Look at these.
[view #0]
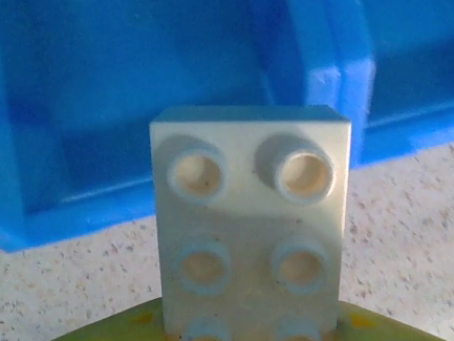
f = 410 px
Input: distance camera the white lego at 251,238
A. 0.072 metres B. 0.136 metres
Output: A. 0.072 metres
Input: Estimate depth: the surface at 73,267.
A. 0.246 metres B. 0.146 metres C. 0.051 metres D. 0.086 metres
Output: A. 0.246 metres
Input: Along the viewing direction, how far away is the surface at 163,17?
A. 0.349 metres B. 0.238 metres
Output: B. 0.238 metres
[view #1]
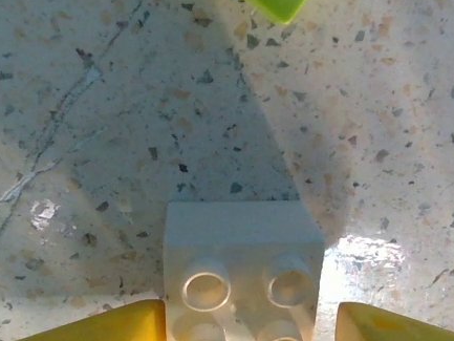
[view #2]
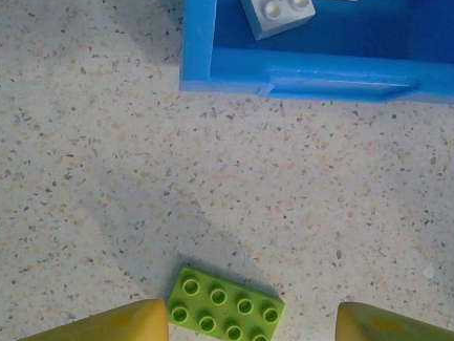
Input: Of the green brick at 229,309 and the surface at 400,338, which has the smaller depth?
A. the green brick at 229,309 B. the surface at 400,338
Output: B. the surface at 400,338
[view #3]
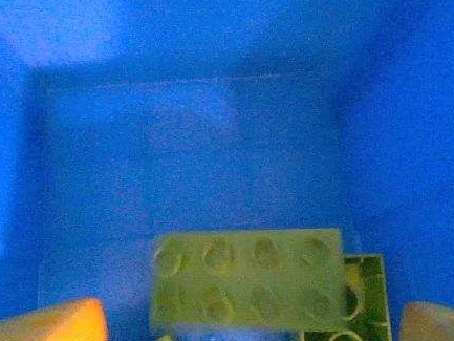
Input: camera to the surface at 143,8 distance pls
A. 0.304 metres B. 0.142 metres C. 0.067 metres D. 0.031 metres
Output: B. 0.142 metres
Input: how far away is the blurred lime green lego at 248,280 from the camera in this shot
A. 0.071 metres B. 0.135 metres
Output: B. 0.135 metres
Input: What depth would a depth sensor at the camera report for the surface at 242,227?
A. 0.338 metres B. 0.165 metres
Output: B. 0.165 metres
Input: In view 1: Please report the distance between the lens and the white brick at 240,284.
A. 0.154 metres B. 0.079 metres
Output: B. 0.079 metres
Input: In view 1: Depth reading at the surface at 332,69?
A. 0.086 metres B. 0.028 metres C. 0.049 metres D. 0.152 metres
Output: A. 0.086 metres
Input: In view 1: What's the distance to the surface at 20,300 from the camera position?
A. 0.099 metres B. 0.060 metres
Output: A. 0.099 metres
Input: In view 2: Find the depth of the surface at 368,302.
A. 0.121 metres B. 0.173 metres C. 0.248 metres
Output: C. 0.248 metres
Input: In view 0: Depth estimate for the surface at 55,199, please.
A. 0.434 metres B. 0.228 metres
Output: B. 0.228 metres
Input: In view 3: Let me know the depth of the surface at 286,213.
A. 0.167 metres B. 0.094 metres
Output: A. 0.167 metres
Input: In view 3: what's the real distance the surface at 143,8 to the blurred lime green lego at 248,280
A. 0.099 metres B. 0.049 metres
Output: A. 0.099 metres
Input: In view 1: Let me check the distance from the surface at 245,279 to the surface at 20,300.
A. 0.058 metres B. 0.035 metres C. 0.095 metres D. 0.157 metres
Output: A. 0.058 metres
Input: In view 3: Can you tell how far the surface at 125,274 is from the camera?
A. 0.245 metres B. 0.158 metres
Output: B. 0.158 metres
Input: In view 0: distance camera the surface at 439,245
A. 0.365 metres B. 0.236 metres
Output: B. 0.236 metres
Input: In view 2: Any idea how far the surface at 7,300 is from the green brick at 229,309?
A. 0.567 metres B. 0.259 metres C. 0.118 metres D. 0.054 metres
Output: C. 0.118 metres
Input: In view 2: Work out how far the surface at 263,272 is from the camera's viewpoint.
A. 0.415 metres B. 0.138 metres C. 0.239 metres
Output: C. 0.239 metres
